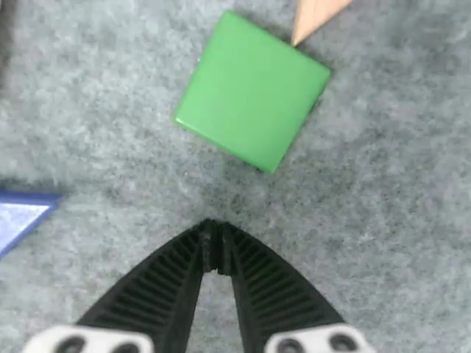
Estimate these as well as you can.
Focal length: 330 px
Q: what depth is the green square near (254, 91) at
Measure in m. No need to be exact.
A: approx. 0.10 m
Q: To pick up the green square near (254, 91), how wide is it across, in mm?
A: approx. 34 mm
